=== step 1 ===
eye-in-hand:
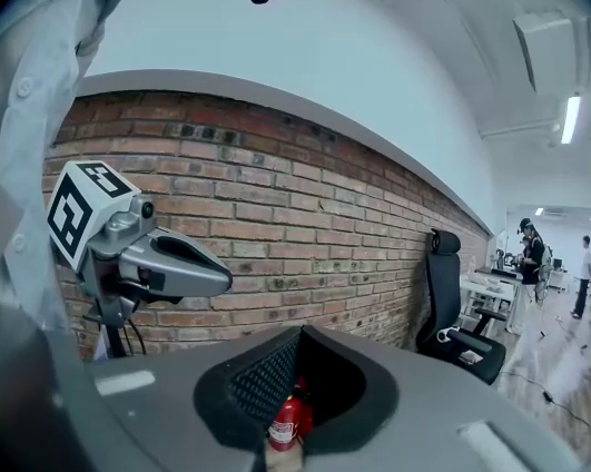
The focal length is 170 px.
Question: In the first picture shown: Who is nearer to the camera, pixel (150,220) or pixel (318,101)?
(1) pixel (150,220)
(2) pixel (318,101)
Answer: (1) pixel (150,220)

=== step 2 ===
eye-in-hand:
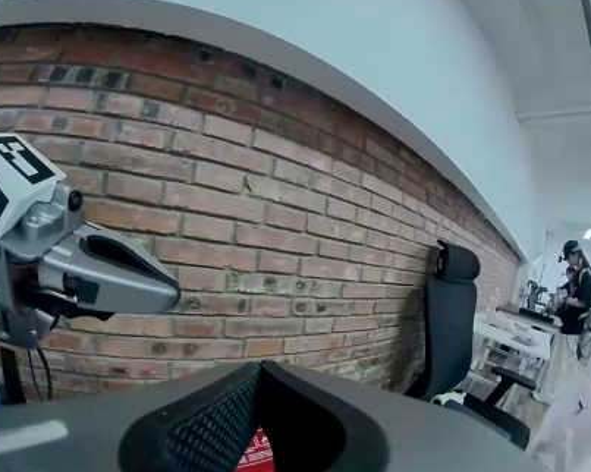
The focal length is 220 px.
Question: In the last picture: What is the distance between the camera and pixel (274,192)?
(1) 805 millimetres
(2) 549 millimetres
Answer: (2) 549 millimetres

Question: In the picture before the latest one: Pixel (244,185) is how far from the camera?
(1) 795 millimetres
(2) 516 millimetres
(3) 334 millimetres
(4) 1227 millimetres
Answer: (2) 516 millimetres

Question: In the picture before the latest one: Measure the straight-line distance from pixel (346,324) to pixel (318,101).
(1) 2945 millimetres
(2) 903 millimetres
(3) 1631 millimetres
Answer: (2) 903 millimetres

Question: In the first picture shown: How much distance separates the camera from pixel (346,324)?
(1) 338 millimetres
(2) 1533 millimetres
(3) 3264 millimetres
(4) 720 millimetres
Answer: (4) 720 millimetres

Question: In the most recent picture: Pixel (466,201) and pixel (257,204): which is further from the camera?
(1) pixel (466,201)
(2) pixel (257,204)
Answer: (1) pixel (466,201)

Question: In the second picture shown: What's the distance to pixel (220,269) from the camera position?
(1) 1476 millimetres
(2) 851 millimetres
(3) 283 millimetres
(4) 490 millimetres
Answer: (4) 490 millimetres

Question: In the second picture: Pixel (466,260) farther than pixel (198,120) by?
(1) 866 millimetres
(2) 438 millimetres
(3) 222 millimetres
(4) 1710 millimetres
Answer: (2) 438 millimetres

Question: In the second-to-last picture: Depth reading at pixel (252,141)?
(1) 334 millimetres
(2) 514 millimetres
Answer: (2) 514 millimetres

